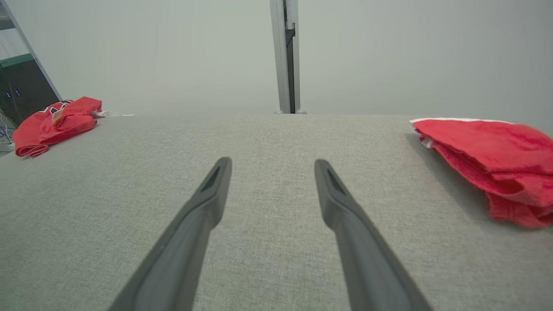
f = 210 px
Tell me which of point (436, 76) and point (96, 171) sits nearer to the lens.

Point (96, 171).

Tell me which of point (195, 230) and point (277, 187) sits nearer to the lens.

Point (195, 230).

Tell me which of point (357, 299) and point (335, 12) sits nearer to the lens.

Point (357, 299).

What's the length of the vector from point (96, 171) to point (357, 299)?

373 millimetres.

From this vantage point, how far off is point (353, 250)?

65 millimetres.

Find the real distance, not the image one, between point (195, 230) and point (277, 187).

168 millimetres.

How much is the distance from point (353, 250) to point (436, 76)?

696 millimetres.

